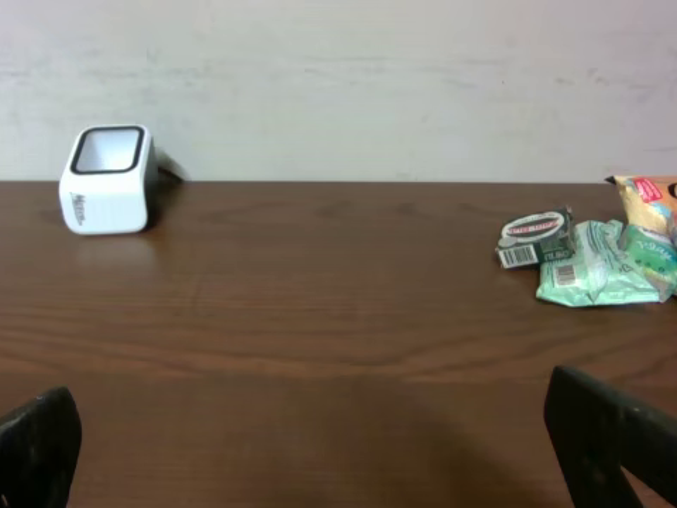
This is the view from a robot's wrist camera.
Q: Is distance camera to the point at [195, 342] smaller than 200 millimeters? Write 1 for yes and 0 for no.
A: 0
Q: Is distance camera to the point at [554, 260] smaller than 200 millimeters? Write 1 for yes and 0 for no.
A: 0
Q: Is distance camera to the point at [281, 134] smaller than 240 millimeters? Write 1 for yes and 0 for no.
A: 0
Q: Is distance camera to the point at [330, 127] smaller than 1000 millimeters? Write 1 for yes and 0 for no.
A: 1
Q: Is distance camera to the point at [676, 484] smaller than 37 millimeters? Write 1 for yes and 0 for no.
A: 0
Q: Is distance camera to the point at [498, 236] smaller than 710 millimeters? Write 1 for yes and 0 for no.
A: 1
